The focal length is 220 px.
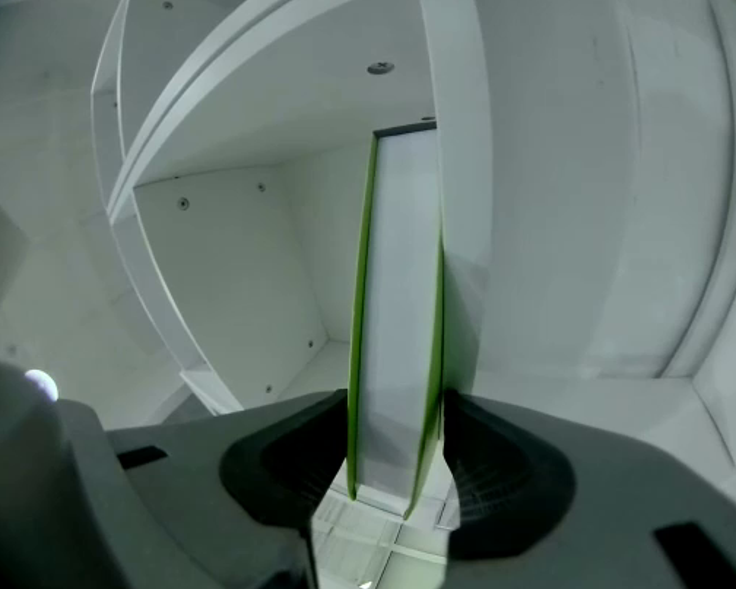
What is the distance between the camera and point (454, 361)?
9.4 centimetres

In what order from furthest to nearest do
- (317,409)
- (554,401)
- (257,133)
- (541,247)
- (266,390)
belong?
(266,390), (554,401), (541,247), (257,133), (317,409)

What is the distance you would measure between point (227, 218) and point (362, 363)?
299mm

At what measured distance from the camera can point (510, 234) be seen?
24.6 centimetres

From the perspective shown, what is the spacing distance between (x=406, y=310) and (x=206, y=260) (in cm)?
29.2

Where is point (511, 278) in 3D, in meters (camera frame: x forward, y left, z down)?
(0.273, -0.203, -0.020)

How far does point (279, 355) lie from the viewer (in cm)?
39.4

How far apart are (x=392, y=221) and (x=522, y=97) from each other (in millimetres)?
261

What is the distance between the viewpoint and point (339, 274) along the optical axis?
392 mm

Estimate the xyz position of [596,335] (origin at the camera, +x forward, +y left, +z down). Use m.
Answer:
(0.249, -0.365, 0.076)

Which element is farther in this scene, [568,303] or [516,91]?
[568,303]

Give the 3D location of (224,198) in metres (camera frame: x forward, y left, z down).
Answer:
(0.265, 0.201, -0.128)

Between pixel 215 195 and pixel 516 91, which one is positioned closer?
pixel 516 91

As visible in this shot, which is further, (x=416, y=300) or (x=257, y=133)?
(x=257, y=133)

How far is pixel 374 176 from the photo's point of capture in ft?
0.318

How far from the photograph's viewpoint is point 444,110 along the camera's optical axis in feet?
0.212

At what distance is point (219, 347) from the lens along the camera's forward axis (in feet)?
0.956

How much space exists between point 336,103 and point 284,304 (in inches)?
13.25

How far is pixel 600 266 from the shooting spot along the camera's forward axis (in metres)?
0.206

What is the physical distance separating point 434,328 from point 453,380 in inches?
1.35

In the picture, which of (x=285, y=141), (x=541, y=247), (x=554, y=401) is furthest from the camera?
(x=554, y=401)

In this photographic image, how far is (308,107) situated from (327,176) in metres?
0.194

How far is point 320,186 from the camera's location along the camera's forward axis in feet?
1.046
